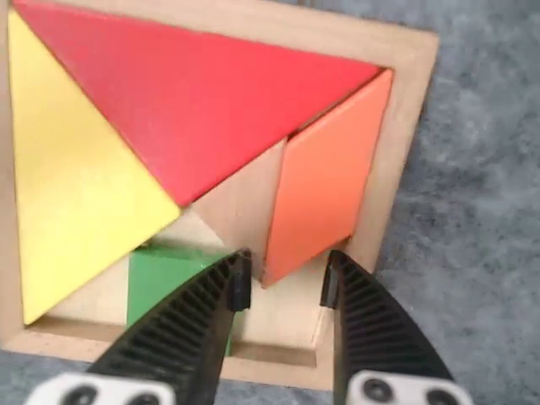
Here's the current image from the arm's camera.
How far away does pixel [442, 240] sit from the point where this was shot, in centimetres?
12.7 centimetres
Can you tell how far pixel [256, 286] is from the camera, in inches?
5.2 inches
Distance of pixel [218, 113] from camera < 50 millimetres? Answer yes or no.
no
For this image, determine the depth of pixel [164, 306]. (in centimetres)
9.5 centimetres
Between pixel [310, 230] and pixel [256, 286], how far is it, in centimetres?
3.1 centimetres
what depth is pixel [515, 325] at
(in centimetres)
13.9 centimetres
